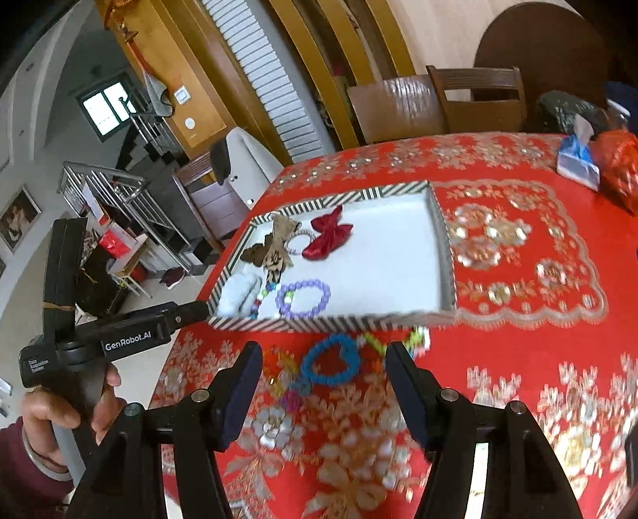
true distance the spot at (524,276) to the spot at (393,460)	24.1 cm
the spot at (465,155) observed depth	43.1 cm
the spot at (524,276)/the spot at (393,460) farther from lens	The spot at (524,276)
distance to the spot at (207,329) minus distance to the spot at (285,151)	-82.7 cm
